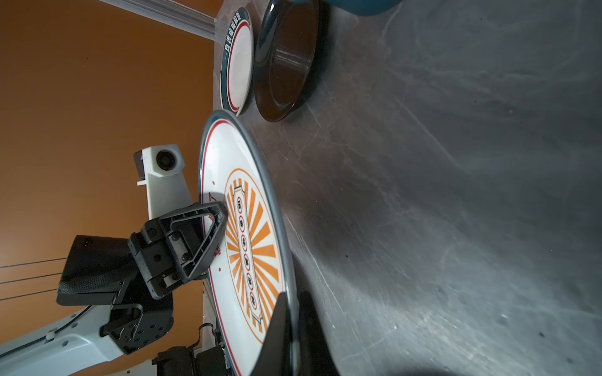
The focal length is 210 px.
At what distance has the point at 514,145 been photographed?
3.92 inches

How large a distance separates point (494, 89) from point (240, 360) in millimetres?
235

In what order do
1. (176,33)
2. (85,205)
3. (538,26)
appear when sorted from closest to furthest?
(538,26) < (85,205) < (176,33)

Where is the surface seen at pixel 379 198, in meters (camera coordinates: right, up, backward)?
(0.064, -0.011, -0.159)

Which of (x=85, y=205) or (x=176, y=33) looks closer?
(x=85, y=205)

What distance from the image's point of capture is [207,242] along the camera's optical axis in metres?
0.194

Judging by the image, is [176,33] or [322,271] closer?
[322,271]

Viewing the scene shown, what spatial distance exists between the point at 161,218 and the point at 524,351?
256 millimetres

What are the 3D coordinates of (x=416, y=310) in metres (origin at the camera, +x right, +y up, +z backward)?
(0.080, -0.078, -0.136)

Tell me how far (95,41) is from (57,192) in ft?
1.166

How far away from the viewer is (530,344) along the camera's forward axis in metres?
0.095

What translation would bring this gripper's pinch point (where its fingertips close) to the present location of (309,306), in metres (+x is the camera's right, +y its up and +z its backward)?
(0.007, 0.006, 0.013)

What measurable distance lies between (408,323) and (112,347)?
33.3 cm

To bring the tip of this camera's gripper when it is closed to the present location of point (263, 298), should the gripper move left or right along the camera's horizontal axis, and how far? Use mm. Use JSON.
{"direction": "left", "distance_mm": 18}

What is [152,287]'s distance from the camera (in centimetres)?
19.4

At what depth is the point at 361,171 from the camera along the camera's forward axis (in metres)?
0.173

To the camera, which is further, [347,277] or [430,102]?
[347,277]

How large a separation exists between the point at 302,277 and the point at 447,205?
6.71 inches

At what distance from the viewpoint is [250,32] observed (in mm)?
350

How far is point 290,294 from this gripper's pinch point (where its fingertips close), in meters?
0.020

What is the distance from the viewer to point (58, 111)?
493 millimetres

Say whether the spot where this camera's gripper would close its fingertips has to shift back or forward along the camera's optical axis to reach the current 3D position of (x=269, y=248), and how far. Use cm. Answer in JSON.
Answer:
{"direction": "forward", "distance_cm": 2.5}

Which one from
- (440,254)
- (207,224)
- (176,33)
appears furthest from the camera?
(176,33)

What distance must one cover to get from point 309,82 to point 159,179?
0.617ft

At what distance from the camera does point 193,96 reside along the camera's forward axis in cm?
63.3

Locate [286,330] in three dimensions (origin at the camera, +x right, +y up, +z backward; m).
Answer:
(-0.003, -0.047, -0.071)

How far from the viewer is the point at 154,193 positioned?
21.9 cm
